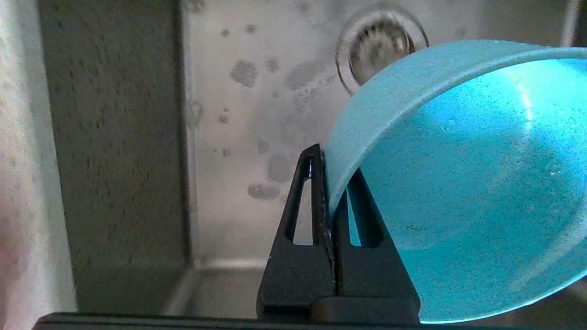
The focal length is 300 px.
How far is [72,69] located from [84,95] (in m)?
0.016

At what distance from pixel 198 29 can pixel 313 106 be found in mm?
159

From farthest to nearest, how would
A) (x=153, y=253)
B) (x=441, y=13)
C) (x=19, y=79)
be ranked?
1. (x=441, y=13)
2. (x=153, y=253)
3. (x=19, y=79)

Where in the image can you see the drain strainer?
(383, 43)

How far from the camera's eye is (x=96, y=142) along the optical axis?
0.186 metres

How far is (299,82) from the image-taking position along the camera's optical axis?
36.1 cm

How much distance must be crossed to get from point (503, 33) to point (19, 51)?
465 millimetres

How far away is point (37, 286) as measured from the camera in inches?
5.84

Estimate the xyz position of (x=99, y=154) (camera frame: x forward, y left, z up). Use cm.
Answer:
(18.9, 12.5, 0.9)

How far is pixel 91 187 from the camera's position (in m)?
0.181

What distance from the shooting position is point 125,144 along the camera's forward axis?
22.3 centimetres

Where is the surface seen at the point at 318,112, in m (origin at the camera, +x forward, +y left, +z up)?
(0.370, -0.031, 0.070)

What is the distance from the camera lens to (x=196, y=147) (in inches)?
14.19

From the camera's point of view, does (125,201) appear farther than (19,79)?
Yes

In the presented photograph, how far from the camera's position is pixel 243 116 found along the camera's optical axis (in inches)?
14.22

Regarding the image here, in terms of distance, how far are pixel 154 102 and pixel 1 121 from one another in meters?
0.148

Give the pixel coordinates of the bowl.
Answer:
(459, 183)

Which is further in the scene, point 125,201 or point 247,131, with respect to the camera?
point 247,131

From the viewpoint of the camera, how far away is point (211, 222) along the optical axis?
377 millimetres
